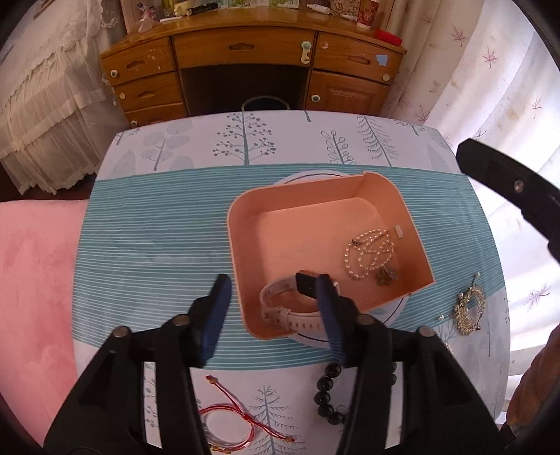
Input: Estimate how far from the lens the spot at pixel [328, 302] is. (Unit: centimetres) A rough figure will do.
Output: Estimated at 9 centimetres.
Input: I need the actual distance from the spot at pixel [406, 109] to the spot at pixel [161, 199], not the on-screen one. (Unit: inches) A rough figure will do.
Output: My estimate is 31 inches.
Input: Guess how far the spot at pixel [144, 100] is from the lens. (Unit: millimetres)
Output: 693 millimetres, roughly.
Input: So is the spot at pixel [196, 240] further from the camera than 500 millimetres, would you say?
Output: no
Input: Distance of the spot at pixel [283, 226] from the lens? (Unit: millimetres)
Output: Looks like 227 millimetres.
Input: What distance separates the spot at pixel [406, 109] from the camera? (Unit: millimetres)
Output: Its depth is about 592 millimetres.
